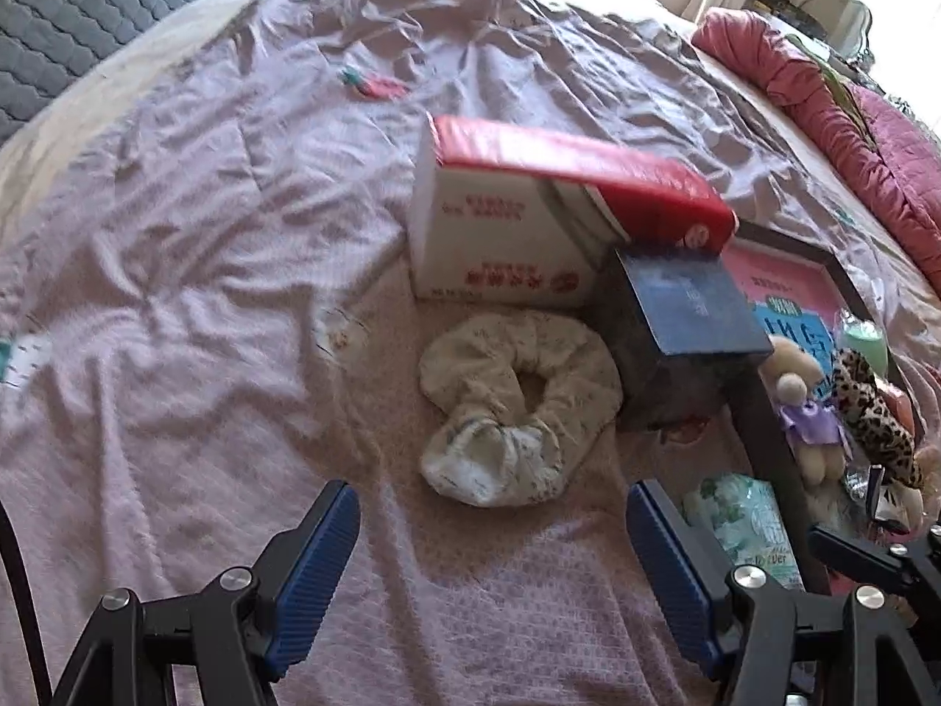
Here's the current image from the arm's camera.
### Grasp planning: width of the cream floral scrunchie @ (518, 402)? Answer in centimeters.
About 8.6 centimeters.

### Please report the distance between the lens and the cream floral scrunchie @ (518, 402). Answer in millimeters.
About 195 millimeters.

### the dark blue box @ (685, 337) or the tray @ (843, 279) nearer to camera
The dark blue box.

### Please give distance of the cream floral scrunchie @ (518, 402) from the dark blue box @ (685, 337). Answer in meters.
About 0.080 meters.

